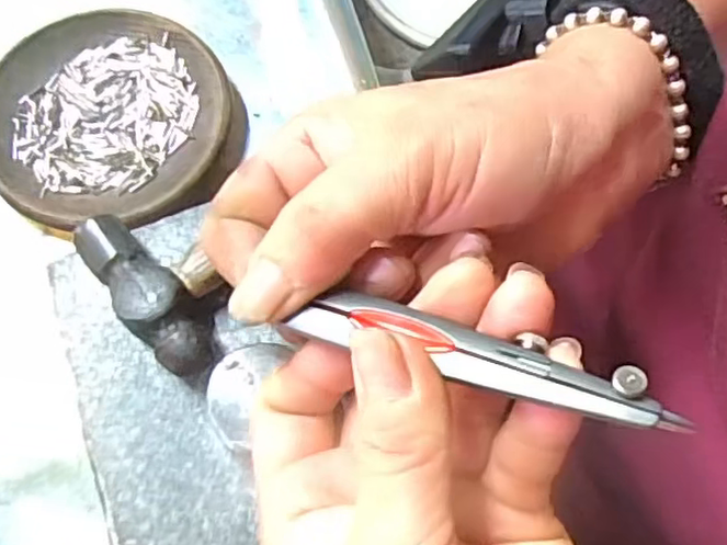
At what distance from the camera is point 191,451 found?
9.26 inches

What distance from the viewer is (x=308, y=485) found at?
0.581 feet

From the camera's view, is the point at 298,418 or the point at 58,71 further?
the point at 58,71

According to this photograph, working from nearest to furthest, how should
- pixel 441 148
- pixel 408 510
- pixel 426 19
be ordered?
pixel 408 510 → pixel 441 148 → pixel 426 19

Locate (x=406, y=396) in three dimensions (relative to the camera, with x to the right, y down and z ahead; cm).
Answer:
(0.9, 2.7, 15.3)

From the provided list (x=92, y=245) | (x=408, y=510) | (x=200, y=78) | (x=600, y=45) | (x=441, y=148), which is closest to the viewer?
(x=408, y=510)

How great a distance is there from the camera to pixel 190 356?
22.7cm

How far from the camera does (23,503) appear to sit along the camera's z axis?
287 millimetres

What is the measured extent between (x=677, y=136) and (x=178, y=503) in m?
0.196

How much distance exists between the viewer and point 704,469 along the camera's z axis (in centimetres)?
26.5

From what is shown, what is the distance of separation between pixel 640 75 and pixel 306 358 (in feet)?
0.397

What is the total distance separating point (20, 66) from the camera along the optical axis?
33.7 centimetres

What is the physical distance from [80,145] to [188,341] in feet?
0.503

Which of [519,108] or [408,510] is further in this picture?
[519,108]

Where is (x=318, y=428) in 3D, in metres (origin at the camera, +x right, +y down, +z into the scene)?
(-0.012, 0.042, 0.189)

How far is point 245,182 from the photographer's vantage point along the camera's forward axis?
198mm

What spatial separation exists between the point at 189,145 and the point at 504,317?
0.711 feet

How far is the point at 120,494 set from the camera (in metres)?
0.230

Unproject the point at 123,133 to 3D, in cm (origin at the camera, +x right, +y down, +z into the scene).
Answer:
(-11.4, -6.6, 33.5)

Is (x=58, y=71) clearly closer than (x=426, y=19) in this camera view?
Yes

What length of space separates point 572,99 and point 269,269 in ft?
0.298

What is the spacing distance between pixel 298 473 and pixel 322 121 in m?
0.094

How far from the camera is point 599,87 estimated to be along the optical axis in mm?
191
